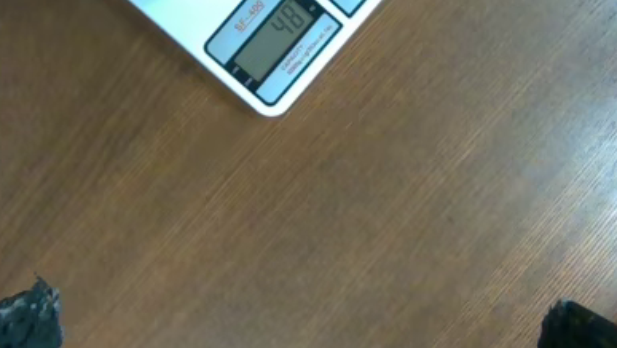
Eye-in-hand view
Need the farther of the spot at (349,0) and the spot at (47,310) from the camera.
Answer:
the spot at (349,0)
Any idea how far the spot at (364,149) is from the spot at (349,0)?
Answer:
about 0.093m
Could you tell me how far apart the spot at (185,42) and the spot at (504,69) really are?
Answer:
about 0.202m
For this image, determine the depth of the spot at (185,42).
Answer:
about 0.307m
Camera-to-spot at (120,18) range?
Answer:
about 0.329m
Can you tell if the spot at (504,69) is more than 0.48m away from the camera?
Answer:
no
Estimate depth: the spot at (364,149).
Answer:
about 0.331m
